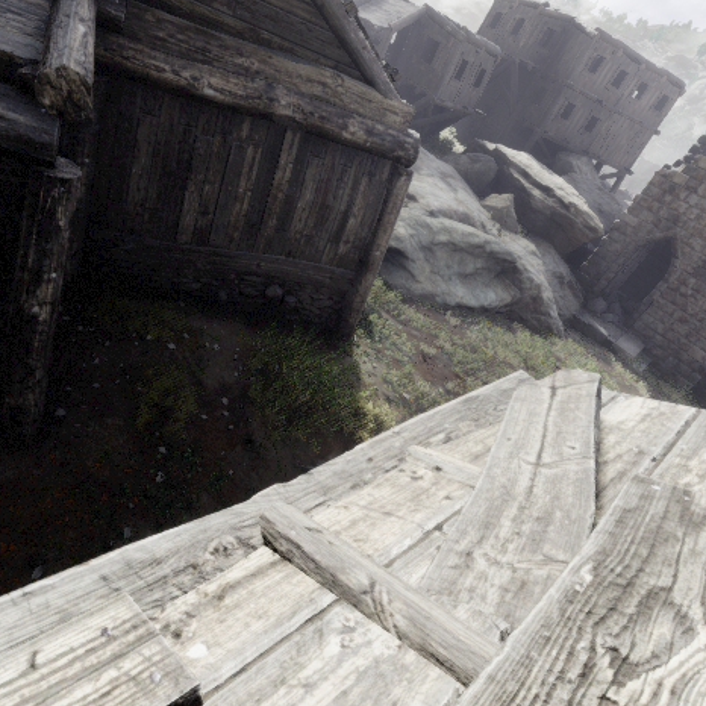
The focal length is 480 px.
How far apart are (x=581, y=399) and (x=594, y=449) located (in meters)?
0.55

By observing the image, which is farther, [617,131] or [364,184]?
[617,131]

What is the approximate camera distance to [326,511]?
2088 mm

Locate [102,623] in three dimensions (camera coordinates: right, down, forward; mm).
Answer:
(-705, 748, 1408)

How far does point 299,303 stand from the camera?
28.3ft

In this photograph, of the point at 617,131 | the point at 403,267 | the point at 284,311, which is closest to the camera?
the point at 284,311

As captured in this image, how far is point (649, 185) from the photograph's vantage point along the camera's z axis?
19070 millimetres

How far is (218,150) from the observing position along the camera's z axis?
6401 millimetres

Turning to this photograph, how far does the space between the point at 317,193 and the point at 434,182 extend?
1160 cm

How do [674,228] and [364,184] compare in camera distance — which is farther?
[674,228]

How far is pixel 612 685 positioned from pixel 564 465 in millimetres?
1138

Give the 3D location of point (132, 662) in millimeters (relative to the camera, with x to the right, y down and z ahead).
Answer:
(-564, 779, 1293)

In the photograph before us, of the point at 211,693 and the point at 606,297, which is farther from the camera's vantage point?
the point at 606,297

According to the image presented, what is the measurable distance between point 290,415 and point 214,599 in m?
5.88

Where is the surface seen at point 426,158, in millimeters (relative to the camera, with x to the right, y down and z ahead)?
(2942, -7921, 19047)

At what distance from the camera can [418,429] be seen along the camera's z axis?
2750 millimetres

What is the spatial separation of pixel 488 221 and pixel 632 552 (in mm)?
17792

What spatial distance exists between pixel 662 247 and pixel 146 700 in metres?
28.3

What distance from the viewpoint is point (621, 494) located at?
70.4 inches

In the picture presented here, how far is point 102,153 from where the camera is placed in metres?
5.90

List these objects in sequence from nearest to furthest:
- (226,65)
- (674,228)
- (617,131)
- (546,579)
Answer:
1. (546,579)
2. (226,65)
3. (674,228)
4. (617,131)

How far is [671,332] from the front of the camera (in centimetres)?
1985

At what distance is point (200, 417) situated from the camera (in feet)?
22.5
